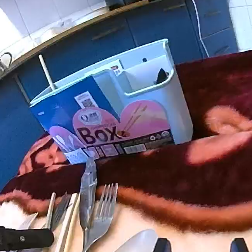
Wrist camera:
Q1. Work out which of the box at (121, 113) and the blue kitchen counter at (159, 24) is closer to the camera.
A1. The box

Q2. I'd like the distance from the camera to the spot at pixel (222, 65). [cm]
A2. Approximately 43.1 centimetres

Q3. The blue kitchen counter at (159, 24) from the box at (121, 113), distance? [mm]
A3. Approximately 877 millimetres

